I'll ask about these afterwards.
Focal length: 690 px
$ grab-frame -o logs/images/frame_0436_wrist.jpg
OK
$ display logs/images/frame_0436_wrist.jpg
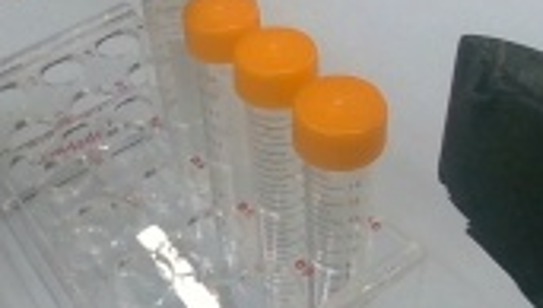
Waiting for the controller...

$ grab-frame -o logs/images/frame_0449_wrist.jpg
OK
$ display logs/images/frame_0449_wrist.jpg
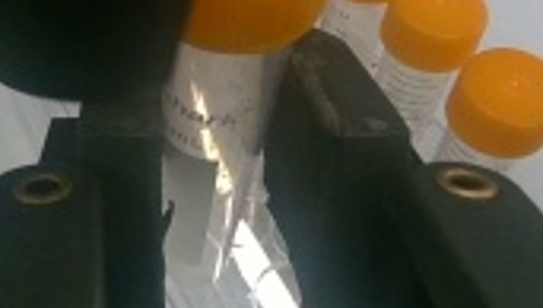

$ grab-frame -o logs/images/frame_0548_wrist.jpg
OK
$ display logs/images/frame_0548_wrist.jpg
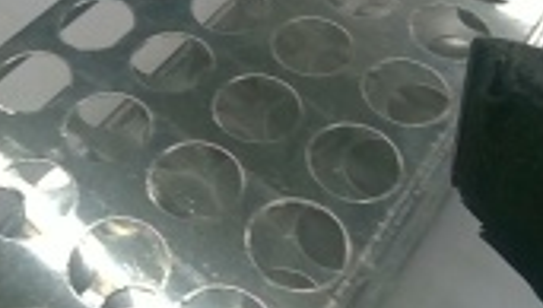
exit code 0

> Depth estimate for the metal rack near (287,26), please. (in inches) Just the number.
6.6
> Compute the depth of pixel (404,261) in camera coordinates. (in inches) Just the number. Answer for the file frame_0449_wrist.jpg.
3.2
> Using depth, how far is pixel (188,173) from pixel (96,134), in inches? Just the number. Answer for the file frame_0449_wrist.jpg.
1.1
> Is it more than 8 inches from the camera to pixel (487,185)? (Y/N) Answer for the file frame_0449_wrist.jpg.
N.
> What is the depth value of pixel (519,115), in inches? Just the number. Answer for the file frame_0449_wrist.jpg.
5.5
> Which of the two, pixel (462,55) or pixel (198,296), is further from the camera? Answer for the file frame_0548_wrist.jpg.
pixel (462,55)
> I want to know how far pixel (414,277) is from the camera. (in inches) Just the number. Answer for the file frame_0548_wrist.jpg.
8.4
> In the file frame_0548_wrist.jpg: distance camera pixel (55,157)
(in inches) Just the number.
5.5
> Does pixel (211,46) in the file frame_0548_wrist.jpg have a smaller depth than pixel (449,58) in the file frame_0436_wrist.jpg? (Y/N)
Y.
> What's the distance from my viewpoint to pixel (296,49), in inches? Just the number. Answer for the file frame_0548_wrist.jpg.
6.4
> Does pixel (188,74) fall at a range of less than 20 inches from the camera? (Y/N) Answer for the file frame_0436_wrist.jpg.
Y.
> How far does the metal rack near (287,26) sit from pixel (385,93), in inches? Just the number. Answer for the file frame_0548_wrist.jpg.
1.1
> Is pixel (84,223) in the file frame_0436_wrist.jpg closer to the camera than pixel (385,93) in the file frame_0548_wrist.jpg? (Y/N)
N.
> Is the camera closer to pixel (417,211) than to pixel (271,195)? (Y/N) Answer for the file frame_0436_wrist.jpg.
N.
